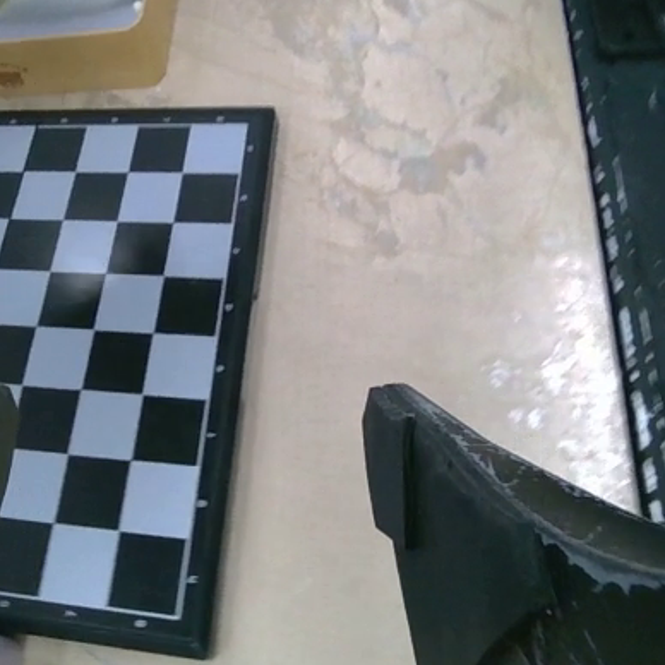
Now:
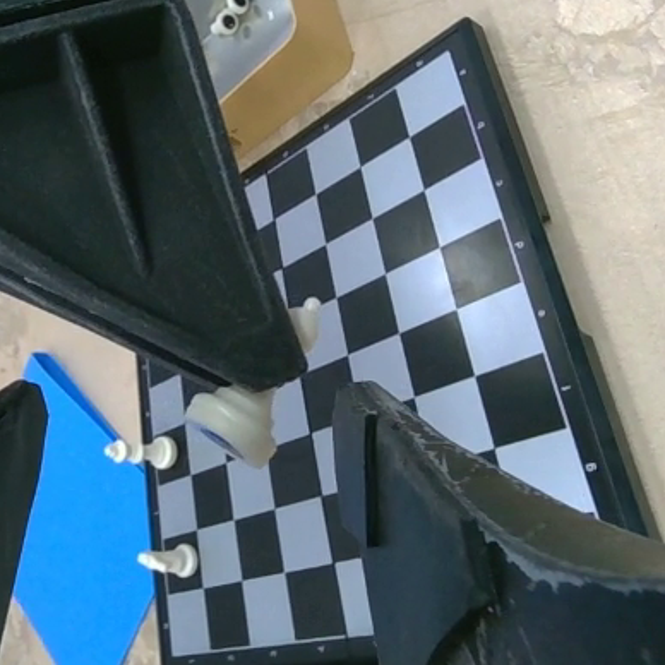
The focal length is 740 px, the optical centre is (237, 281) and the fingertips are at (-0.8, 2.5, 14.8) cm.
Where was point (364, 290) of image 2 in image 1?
[79, 277]
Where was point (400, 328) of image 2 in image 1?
[97, 325]
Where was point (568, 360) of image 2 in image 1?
[222, 414]
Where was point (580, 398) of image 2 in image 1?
[217, 446]
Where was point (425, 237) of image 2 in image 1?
[156, 261]
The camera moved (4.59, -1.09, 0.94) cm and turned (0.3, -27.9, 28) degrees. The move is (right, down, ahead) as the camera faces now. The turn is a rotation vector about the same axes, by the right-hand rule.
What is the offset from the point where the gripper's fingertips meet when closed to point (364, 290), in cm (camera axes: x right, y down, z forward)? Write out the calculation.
Match in image 1: (79, 277)
Lens distortion: small
Corrected for the turn = (79, 277) rotated by (-0.3, 27.9, -28) degrees = (450, 268)
Parallax in x = 450 - 364 = 86 px
Pixels from centre = 450 - 237 = 213 px
Depth = (focal length · move right - pixels from centre · move ahead) / parallax = (740 · 4.59 - 213 · 0.94) / 86 = (3396.6 - 200.22) / 86 = 3196.38 / 86 = 37.2 cm
Right of the camera = (x - centre x) · depth / focal length = (364 - 237) · 37.2 / 740 = 6.4 cm
Down from the camera = (y - centre y) · depth / focal length = (290 - 281) · 37.2 / 740 = 0.5 cm
From the fingertips = (right, down, depth) - fingertips = (6.4, 0.5, 37.2) - (-0.8, 2.5, 14.8) = (7.2, -2.0, 22.4) cm
Would the fingertips close on that exact spot? no
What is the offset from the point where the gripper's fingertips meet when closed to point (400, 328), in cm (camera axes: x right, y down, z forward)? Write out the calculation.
Match in image 1: (97, 325)
Lens distortion: small
Corrected for the turn = (97, 325) rotated by (-0.3, 27.9, -28) degrees = (491, 303)
Parallax in x = 491 - 400 = 91 px
Pixels from centre = 491 - 237 = 254 px
Depth = (focal length · move right - pixels from centre · move ahead) / parallax = (740 · 4.59 - 254 · 0.94) / 91 = (3396.6 - 238.76) / 91 = 3157.84 / 91 = 34.7 cm
Right of the camera = (x - centre x) · depth / focal length = (400 - 237) · 34.7 / 740 = 7.6 cm
Down from the camera = (y - centre y) · depth / focal length = (328 - 281) · 34.7 / 740 = 2.2 cm
From the fingertips = (right, down, depth) - fingertips = (7.6, 2.2, 34.7) - (-0.8, 2.5, 14.8) = (8.4, -0.3, 19.9) cm
Would the fingertips close on that exact spot? no
